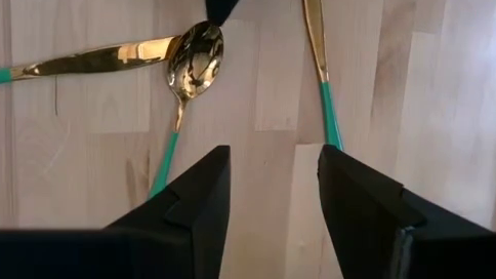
Prompt: Which way should you move, and how far in each direction, so you point directly at the knife at [94, 58]? I need it in cm.
Response: left by 12.5, up by 0.0

Prompt: Tell me the sideways offset of the spoon at [193, 63] relative to the end effector. I need it in cm.
Response: left by 5.5

Prompt: Robot, how far forward along the tool axis is the spoon at [193, 63] from your fingertips? I need it in cm.
Response: 17.5

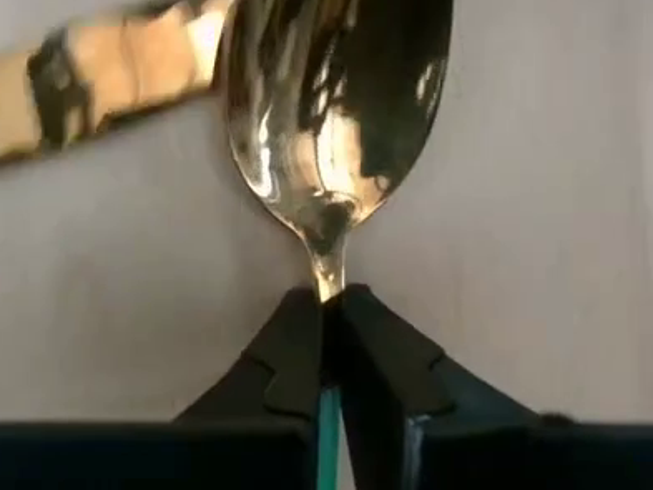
Prompt: Which way should you move, and how far in each direction, so you point directly at the gold spoon at [341, 70]? I need it in cm.
Response: right by 0.0, up by 4.7

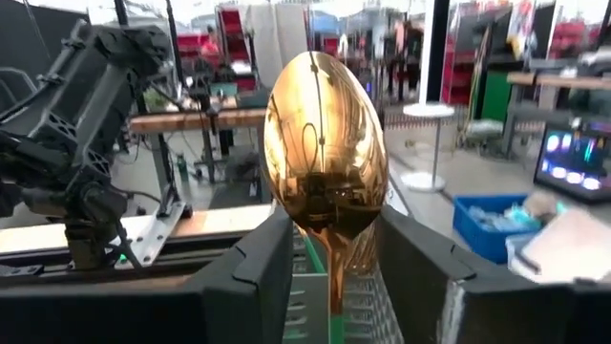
Prompt: Which way should you move, and how far in each direction, so you point directly at the upright gold spoon at [325, 152]? I need it in cm.
Response: left by 0.5, up by 2.9

